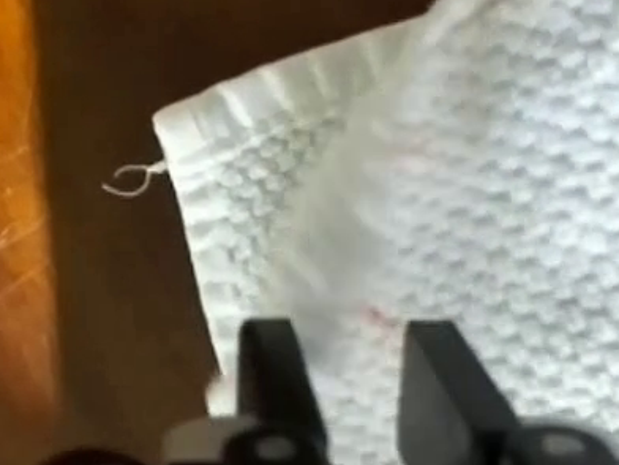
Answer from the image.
Question: Range to the spot at pixel <3, 21> in inches?
Answer: ~8.6 inches

Question: Compute the depth of the spot at pixel <515, 2> in camera coordinates. [inches]
Answer: ~7.0 inches

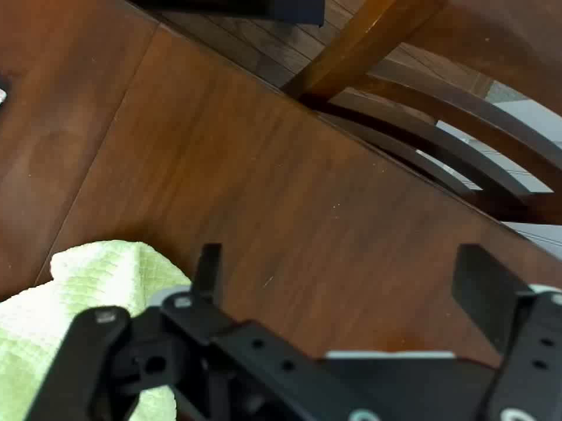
Question: Range to the spot at pixel <525, 404> in inches?
Answer: ~2.9 inches

Question: Compute the depth of the spot at pixel <415, 130> in camera coordinates. [inches]
Answer: ~22.1 inches

